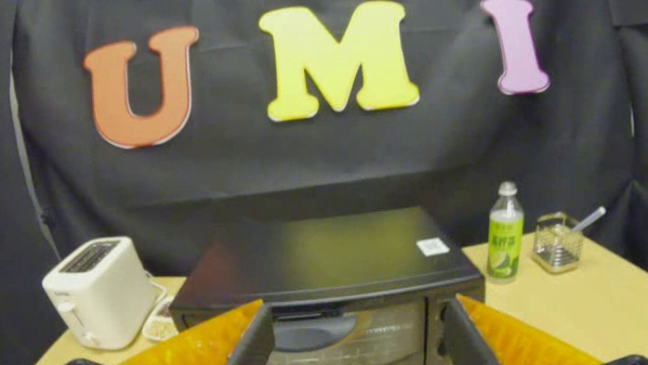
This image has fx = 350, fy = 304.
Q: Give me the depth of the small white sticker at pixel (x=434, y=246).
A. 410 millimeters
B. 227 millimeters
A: A
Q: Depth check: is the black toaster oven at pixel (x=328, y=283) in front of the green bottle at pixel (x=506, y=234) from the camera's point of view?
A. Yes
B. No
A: A
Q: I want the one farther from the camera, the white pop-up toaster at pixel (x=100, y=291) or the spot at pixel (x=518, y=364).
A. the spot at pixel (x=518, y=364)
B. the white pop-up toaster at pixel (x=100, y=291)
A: B
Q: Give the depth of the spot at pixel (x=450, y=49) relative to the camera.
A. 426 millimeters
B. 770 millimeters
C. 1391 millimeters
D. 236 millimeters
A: B
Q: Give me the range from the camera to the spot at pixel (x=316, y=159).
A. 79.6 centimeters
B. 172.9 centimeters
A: A
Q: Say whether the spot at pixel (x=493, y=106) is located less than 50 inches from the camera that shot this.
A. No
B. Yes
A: B
